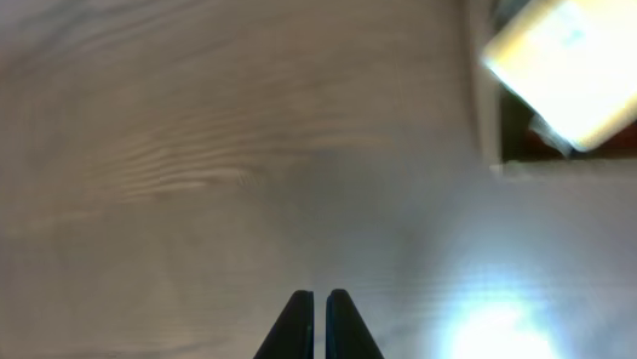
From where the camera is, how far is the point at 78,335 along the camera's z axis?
0.554 meters

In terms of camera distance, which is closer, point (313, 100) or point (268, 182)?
point (313, 100)

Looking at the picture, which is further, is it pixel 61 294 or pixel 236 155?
pixel 61 294

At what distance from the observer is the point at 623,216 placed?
1.059 feet

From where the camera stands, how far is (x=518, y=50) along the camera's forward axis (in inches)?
9.58

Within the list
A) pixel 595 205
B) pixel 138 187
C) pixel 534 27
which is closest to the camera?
pixel 534 27

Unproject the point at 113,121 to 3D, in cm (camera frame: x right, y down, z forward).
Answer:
(-26.1, -7.3, 49.5)

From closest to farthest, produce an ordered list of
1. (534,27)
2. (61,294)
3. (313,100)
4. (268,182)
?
(534,27), (313,100), (268,182), (61,294)

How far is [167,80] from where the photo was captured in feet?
1.513

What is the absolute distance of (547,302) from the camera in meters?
0.349

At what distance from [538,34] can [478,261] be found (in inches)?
8.18

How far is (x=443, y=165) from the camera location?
366 mm

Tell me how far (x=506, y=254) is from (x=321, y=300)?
7.48 inches

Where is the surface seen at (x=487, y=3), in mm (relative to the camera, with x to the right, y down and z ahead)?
(146, -153, 336)

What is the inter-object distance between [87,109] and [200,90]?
0.178 metres

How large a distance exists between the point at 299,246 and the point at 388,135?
0.495ft

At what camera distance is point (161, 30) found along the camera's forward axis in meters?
0.458

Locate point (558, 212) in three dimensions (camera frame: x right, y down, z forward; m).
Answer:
(0.207, 0.029, 0.338)

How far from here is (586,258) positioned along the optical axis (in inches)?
13.17

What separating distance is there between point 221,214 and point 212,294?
98mm

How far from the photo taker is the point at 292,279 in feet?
1.414

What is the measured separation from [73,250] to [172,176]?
0.669 feet

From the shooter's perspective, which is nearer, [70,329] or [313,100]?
[313,100]
